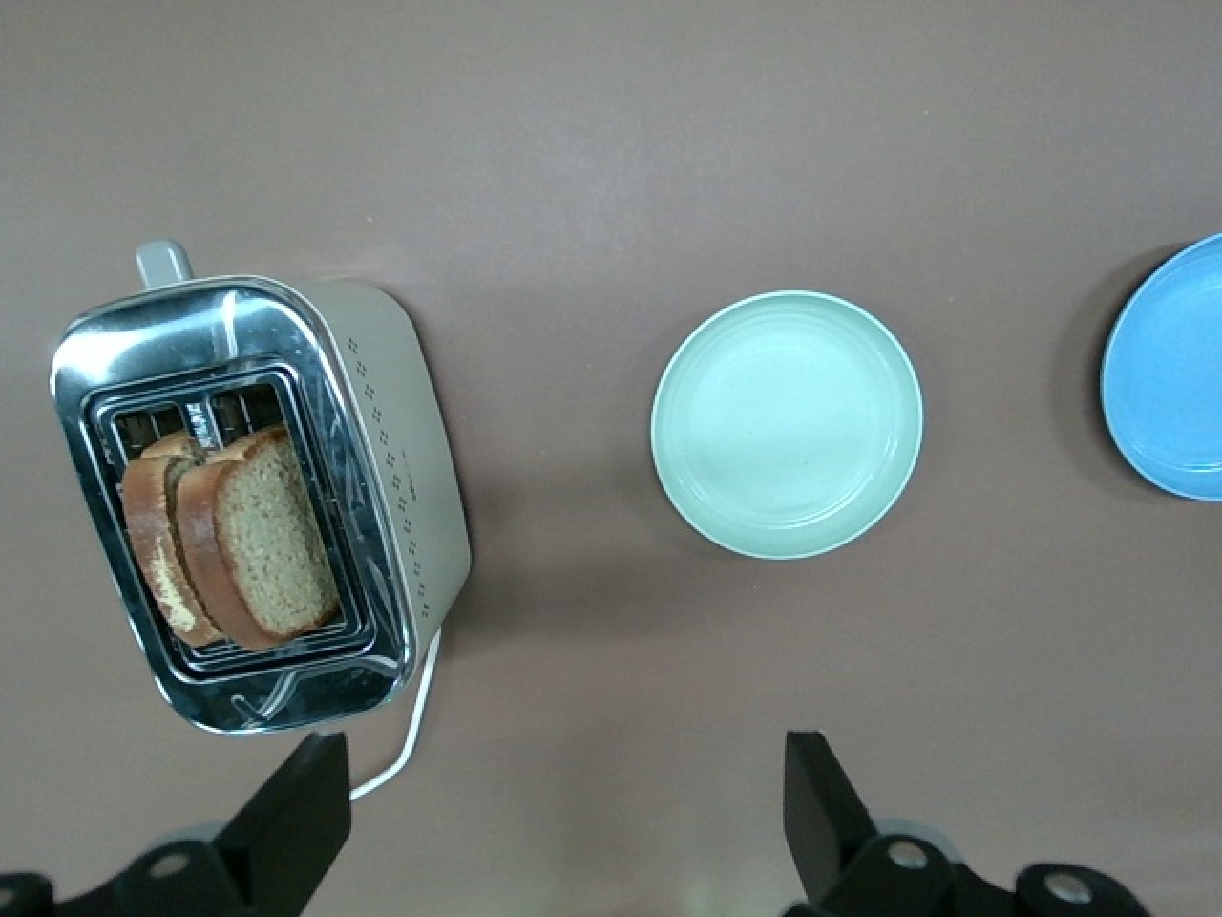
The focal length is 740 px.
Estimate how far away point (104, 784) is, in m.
0.634
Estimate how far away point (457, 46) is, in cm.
50.6
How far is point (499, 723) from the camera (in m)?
0.620
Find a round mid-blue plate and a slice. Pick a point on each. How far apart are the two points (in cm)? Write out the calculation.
Round mid-blue plate: pixel (1165, 344), depth: about 54.3 cm
Slice: pixel (249, 530), depth: about 36.6 cm
Offset in the image plane: about 60.2 cm
Depth offset = 54.3 - 36.6 = 17.7 cm
Distance = sqrt(offset in the image plane^2 + depth offset^2) = sqrt(60.2^2 + 17.7^2) = 62.7 cm
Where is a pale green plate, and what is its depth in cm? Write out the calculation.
Pixel: (787, 405)
Opposite edges: (652, 426), (921, 426)
Apparent size = 921 - 652 = 269 px
Actual size: about 19.9 cm
Distance from the camera = focal length * actual size / apparent size = 740 * 19.9 / 269 = 54.7 cm
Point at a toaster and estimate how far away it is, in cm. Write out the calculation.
Pixel: (218, 358)
Opposite edges: (208, 279), (342, 716)
Apparent size = sqrt((342 - 208)^2 + (716 - 279)^2) = 457 px
Actual size: about 24.4 cm
Distance from the camera = focal length * actual size / apparent size = 740 * 24.4 / 457 = 39.5 cm
